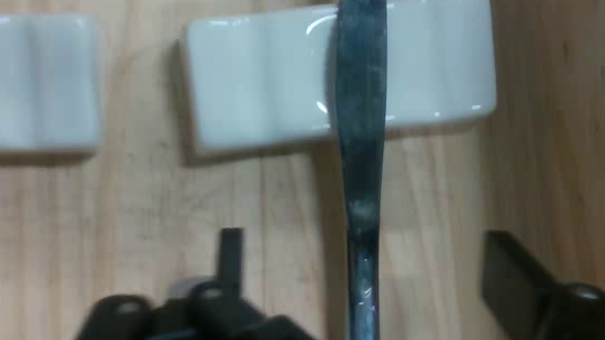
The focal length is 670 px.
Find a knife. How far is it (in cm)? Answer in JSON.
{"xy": [362, 30], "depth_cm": 22.9}
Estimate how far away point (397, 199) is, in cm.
24.6
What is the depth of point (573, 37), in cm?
24.7
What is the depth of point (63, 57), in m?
0.225
